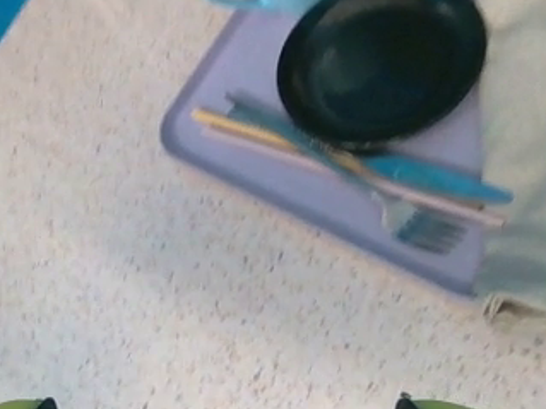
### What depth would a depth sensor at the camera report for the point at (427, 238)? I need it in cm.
43.1

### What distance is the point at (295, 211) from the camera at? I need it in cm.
47.9

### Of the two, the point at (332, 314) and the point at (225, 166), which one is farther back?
point at (225, 166)

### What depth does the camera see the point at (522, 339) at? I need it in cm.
39.4

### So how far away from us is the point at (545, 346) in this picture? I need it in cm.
38.9

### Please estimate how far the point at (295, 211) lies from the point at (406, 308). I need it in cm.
10.4

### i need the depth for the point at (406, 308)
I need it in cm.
42.6

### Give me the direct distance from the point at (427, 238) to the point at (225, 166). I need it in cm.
16.7

